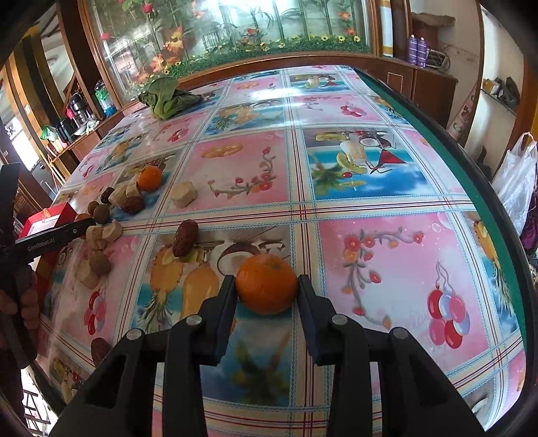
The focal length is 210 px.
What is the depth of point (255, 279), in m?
0.10
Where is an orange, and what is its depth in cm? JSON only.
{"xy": [266, 281], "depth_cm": 10.2}
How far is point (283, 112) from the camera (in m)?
0.28
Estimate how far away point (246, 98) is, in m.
0.36
